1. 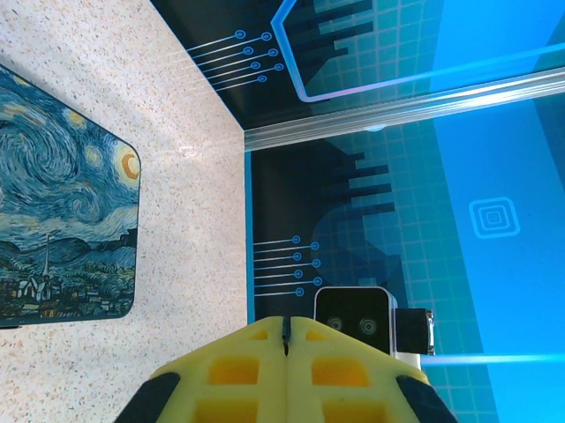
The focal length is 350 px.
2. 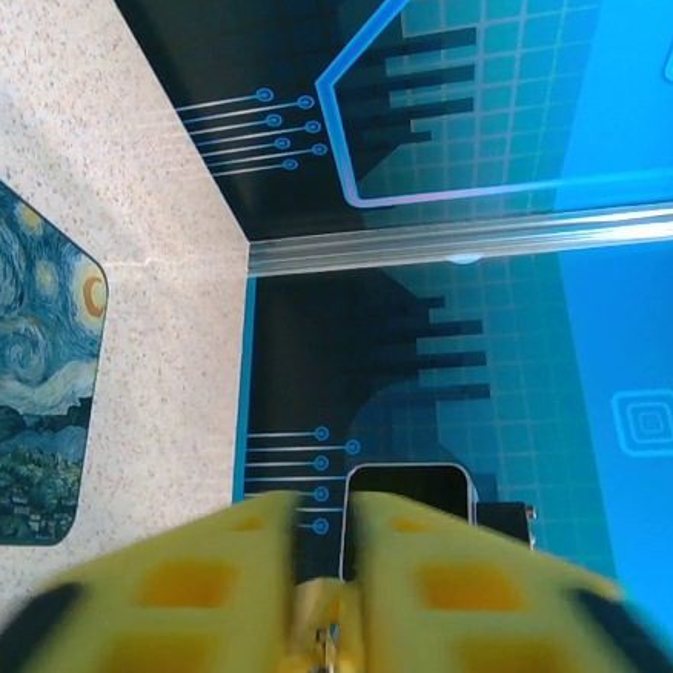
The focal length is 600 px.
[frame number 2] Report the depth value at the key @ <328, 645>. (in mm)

Roughly 94 mm.

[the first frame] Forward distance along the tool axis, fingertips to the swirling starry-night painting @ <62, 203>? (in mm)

108 mm more.

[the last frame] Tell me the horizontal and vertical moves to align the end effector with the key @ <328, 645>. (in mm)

0 mm to the right and 18 mm down to line up with the key @ <328, 645>.

